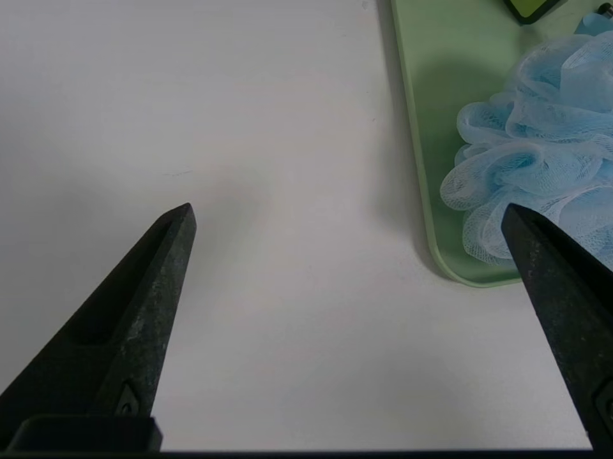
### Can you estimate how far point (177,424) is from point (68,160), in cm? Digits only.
17.0

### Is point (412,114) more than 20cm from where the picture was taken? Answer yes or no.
yes

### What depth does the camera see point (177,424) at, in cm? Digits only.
24.2

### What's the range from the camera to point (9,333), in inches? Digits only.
9.2

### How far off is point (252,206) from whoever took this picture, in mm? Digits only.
260

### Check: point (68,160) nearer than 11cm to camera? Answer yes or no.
no

